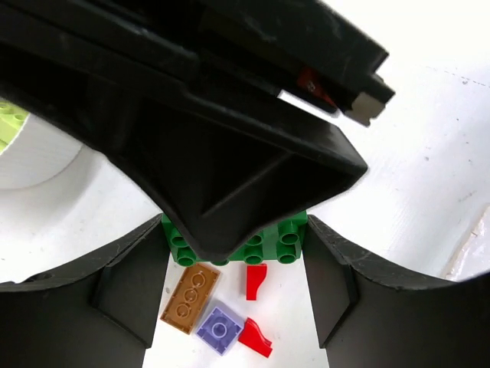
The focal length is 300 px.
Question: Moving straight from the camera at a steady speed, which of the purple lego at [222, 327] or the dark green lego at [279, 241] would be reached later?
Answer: the purple lego

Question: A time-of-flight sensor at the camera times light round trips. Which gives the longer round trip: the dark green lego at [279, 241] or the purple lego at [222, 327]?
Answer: the purple lego

